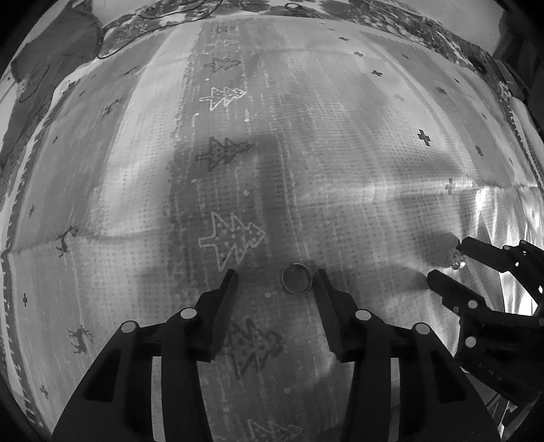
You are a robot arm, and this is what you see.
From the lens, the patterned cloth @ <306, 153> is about fourteen centimetres away.
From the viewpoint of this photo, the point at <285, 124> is fifteen centimetres away.
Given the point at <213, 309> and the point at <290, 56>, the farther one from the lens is the point at <290, 56>.
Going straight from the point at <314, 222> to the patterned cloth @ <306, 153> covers five centimetres.
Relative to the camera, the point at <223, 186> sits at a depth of thirteen centimetres.
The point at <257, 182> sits fourteen centimetres from the camera.
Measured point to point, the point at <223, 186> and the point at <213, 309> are eight centimetres apart.
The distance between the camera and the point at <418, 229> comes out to thirteen centimetres.
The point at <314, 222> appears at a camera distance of thirteen centimetres.
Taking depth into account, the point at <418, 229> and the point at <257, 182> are twelve centimetres apart.
